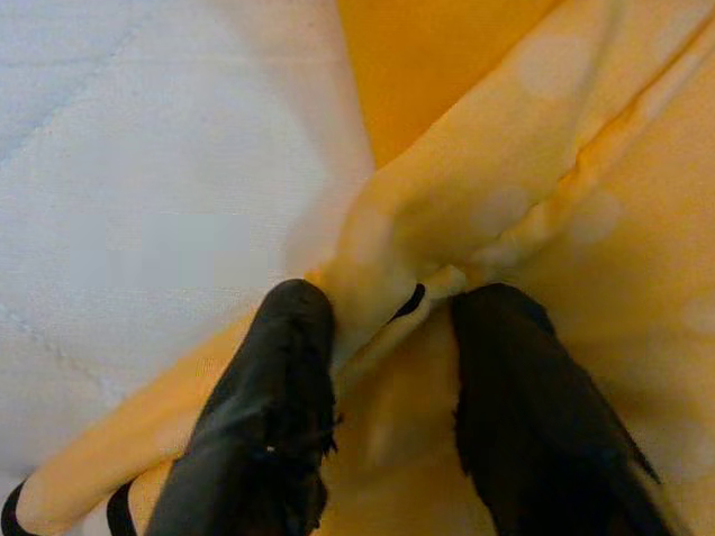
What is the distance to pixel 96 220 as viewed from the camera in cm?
11.2

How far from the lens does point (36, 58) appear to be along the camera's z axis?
0.108m

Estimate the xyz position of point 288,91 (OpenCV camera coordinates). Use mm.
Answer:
(-16, -40, 103)

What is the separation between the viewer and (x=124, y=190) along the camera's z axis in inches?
4.37

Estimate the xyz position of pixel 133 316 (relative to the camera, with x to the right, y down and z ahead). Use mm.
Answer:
(-56, 12, 113)

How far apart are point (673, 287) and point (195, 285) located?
10.1cm

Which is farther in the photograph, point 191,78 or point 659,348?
point 191,78

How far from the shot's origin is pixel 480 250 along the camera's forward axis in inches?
3.32

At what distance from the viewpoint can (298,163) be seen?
10.4 centimetres

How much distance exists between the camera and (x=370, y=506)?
0.315 ft

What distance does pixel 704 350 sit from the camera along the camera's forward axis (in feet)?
0.271

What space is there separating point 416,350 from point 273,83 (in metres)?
0.068

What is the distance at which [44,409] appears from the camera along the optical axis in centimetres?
12.0

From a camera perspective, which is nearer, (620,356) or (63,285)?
(620,356)

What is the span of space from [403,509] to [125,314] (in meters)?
0.080

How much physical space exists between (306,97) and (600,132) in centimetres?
6.1

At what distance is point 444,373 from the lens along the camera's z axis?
0.299ft

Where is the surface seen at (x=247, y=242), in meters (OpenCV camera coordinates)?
(-0.026, -0.006, 0.107)

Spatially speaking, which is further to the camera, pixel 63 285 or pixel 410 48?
pixel 63 285

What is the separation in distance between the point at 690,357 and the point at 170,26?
0.427 feet

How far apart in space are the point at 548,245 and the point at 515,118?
0.026 metres
